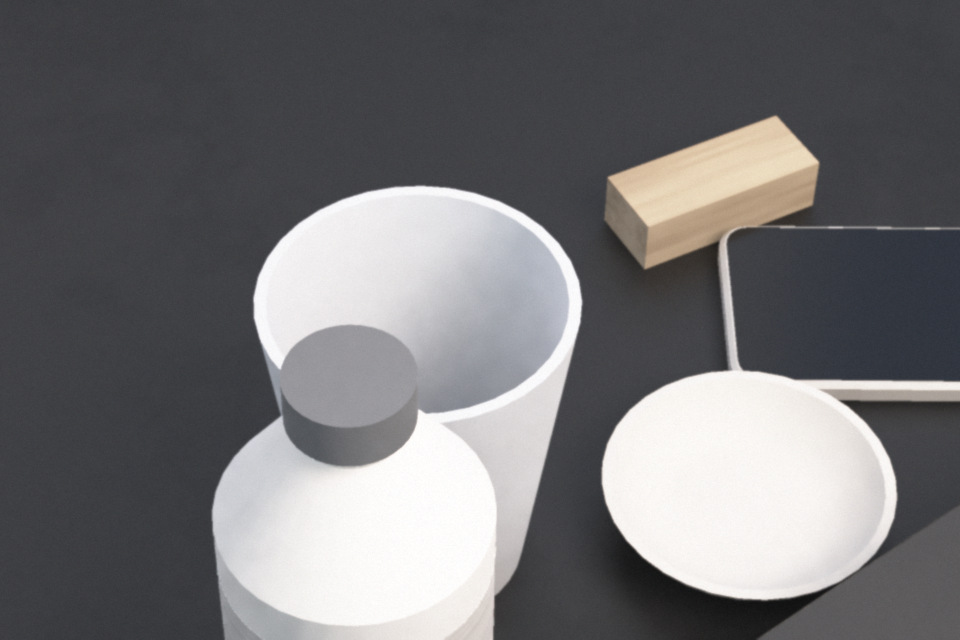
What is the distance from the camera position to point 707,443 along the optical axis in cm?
69.4

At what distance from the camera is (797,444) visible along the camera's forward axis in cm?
69.2

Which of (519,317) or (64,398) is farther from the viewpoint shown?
(64,398)

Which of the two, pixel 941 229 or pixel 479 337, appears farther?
pixel 941 229

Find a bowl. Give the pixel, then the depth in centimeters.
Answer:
(749, 485), 68.4 centimeters

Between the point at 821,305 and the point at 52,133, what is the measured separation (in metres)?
0.263

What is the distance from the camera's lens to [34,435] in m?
0.699

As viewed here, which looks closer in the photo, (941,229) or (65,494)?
(65,494)

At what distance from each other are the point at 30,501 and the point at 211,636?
0.073m

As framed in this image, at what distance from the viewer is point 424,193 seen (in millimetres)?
629

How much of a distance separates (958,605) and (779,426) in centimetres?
10.4

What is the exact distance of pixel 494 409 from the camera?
22.73 inches

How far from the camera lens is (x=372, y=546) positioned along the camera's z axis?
519 millimetres

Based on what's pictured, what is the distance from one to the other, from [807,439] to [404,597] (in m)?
0.203

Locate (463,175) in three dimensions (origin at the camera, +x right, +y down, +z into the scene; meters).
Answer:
(-0.005, -0.048, 0.778)

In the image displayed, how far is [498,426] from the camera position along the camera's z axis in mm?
585

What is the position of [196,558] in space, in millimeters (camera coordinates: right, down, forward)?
(-80, 68, 669)

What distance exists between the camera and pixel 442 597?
20.80 inches
